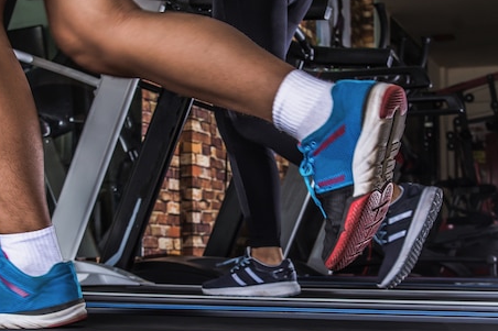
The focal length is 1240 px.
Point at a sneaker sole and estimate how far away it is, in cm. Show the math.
Location: (371, 174)
Opposite edges: (345, 266), (393, 86)
Size in pixels = √((393 − 345)² + (266 − 86)²) = 186 px
True size ≈ 28.9 cm
Distance = focal length × true size / size in pixels = 1240 × 28.9 / 186 = 192.7 cm
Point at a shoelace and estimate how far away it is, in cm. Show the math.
Location: (310, 172)
Opposite edges: (304, 145), (323, 216)
Size in pixels = √((323 − 304)² + (216 − 145)²) = 73 px
True size ≈ 11.6 cm
Distance = focal length × true size / size in pixels = 1240 × 11.6 / 73 = 197.0 cm
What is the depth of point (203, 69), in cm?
187.8
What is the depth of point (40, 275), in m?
2.059
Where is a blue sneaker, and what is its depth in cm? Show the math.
Location: (355, 164)
Opposite edges: (337, 269), (368, 83)
Size in pixels = √((368 − 337)² + (269 − 83)²) = 189 px
True size ≈ 29.2 cm
Distance = focal length × true size / size in pixels = 1240 × 29.2 / 189 = 191.6 cm
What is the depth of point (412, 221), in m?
2.347
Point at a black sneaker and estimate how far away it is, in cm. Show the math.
Location: (407, 231)
Opposite edges: (383, 287), (424, 186)
Size in pixels = √((424 − 383)² + (287 − 186)²) = 109 px
True size ≈ 20.8 cm
Distance = focal length × true size / size in pixels = 1240 × 20.8 / 109 = 236.6 cm
